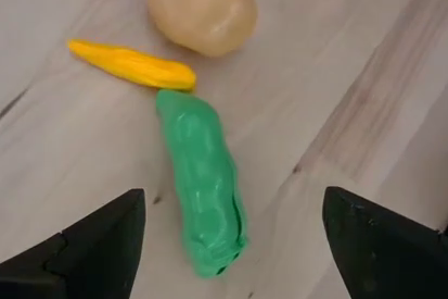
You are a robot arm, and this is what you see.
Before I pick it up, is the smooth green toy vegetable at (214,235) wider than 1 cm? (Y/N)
Y.
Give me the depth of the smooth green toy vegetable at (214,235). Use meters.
That's 0.159 m.
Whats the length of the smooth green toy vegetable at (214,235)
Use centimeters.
I'd guess 8.5 cm.
